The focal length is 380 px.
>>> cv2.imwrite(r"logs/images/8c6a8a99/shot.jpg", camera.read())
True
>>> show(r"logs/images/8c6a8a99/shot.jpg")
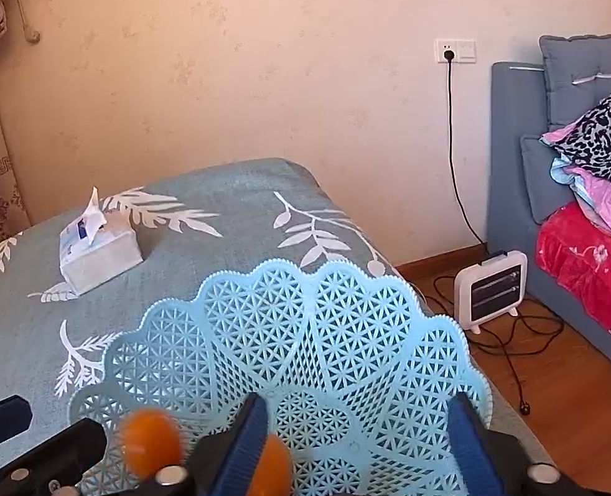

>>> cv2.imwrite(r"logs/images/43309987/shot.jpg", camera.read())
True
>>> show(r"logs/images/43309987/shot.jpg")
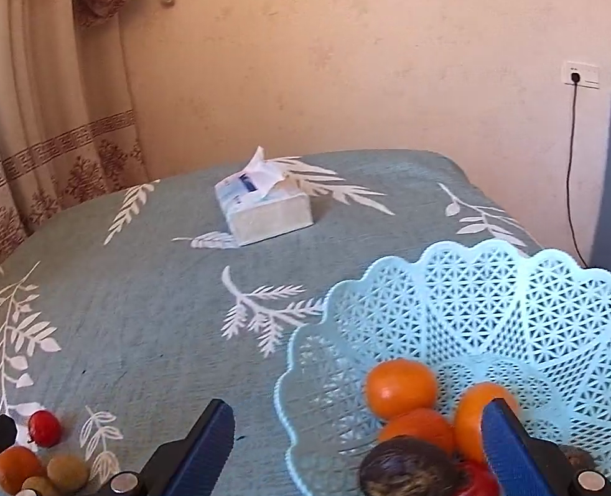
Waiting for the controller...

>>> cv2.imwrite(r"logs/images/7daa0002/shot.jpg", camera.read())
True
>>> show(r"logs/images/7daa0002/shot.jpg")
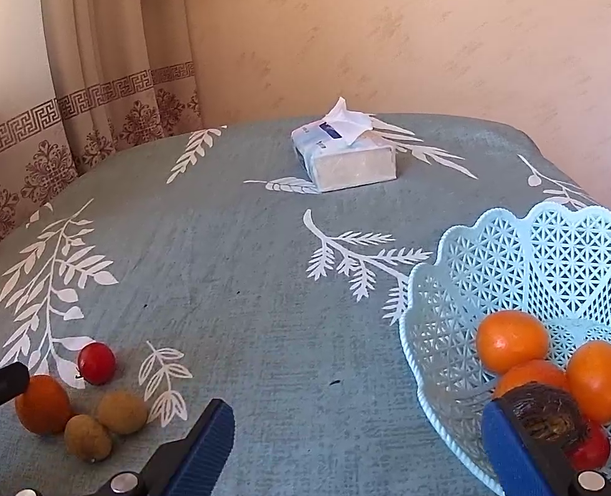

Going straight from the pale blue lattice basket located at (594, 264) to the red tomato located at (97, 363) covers 340 millimeters.
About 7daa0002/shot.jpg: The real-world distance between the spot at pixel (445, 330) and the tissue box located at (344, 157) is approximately 255 millimeters.
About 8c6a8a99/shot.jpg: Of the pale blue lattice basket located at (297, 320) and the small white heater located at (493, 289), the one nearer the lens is the pale blue lattice basket.
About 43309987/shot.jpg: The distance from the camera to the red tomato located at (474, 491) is 130 millimeters.
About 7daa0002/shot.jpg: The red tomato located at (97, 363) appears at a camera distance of 218 millimeters.
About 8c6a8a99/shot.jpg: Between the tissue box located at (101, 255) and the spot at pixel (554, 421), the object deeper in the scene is the spot at pixel (554, 421).
